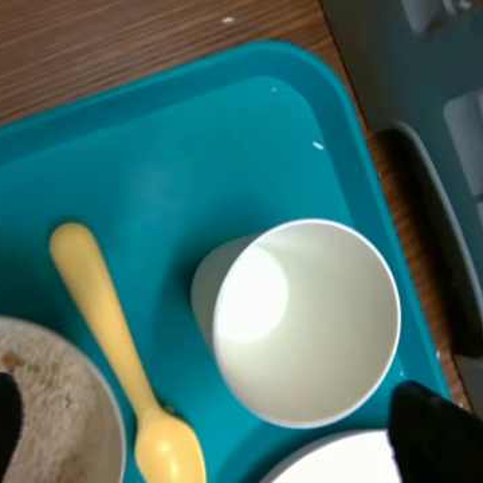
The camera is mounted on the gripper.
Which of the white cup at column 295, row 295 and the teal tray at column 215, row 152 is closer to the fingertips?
The white cup

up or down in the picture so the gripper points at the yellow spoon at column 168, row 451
Down

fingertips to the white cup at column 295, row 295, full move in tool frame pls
Right 46 mm, then down 50 mm, then forward 118 mm

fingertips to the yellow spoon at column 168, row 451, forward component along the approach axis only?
84 mm

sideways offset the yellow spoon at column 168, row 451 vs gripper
Left 19 mm

